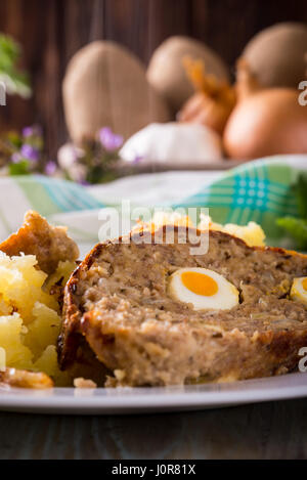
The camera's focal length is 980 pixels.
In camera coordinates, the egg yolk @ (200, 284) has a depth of 36.9 cm.
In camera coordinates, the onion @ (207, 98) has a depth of 76.9 cm.
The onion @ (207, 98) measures 4.5 cm across.
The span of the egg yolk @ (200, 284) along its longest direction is 1.5 cm.
